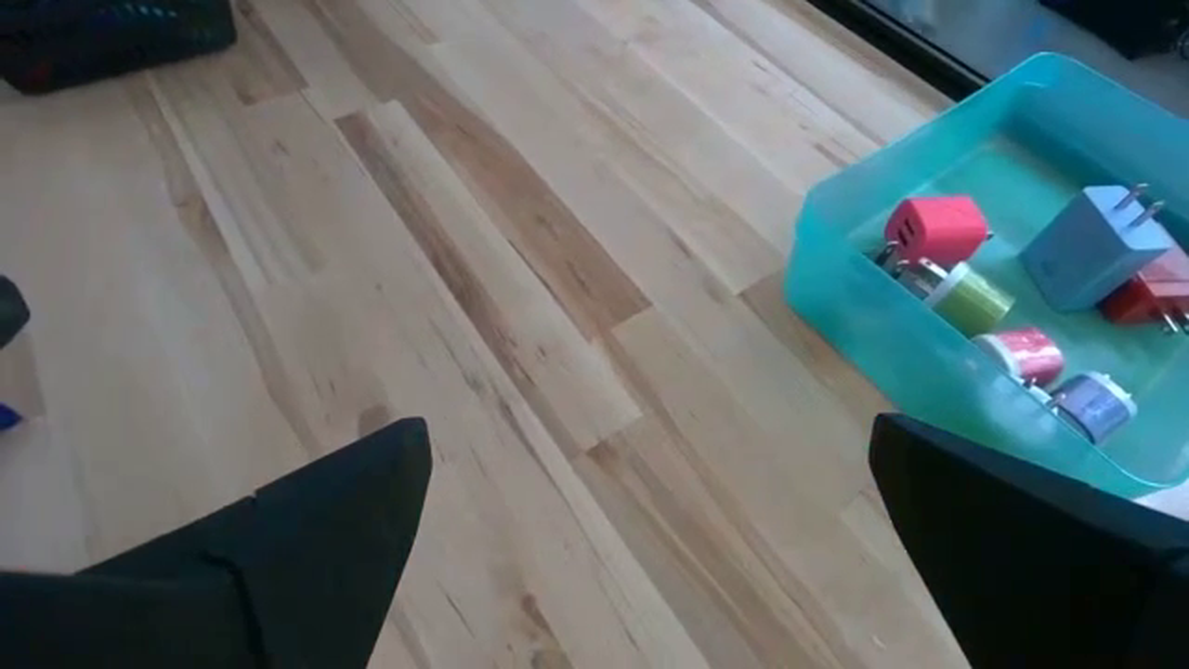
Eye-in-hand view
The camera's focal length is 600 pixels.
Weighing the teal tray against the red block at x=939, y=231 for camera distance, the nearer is the red block.
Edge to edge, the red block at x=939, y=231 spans 4 centimetres.
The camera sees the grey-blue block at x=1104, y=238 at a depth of 32 centimetres.
